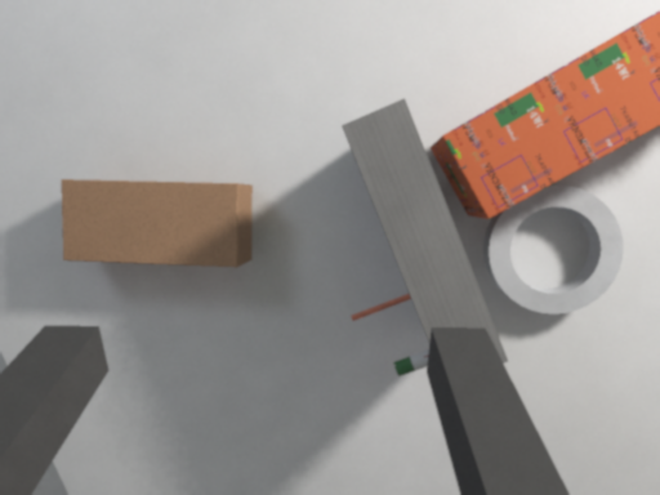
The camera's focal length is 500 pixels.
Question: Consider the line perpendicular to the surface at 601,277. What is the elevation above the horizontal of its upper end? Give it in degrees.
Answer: approx. 89°

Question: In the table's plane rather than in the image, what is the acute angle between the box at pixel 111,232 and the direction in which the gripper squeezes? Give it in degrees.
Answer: approx. 1°

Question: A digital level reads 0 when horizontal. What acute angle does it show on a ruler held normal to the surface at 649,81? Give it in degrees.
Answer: approx. 90°

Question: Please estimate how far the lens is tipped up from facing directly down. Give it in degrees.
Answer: approx. 8°

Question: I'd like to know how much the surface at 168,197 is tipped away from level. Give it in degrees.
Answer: approx. 0°

